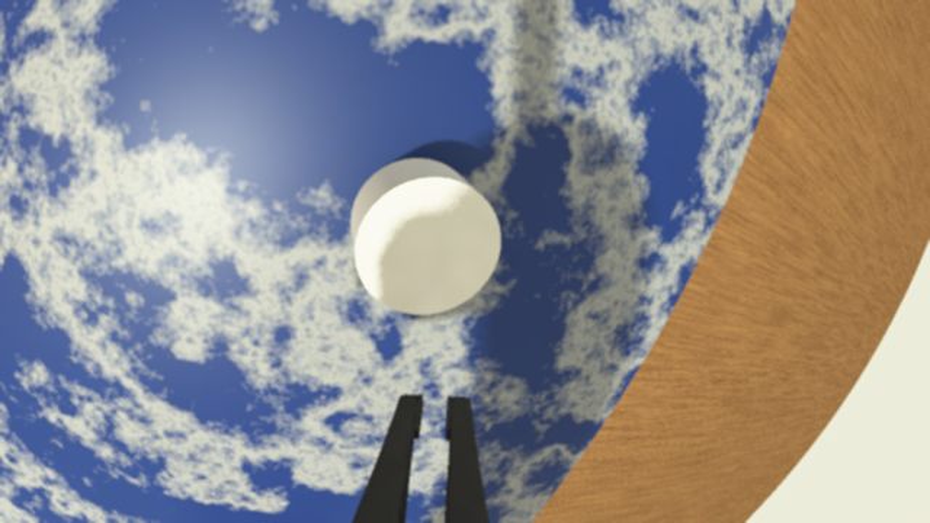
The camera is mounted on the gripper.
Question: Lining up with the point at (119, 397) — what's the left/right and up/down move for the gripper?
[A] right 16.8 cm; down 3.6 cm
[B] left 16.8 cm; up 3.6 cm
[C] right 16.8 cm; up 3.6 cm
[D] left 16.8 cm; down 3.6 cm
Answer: [D] left 16.8 cm; down 3.6 cm

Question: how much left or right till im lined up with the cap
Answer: left 0.5 cm

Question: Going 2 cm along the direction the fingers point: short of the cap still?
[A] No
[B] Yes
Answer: [B] Yes

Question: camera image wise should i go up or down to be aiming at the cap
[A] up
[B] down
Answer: [A] up

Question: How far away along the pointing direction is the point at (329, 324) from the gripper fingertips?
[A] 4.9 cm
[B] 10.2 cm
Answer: [A] 4.9 cm

